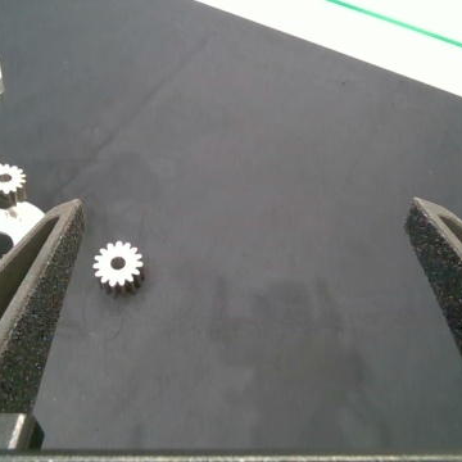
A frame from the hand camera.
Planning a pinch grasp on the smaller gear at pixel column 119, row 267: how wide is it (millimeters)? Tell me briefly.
I'd estimate 49 millimeters.
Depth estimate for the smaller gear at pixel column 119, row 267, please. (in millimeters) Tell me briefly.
The depth is 446 millimeters.
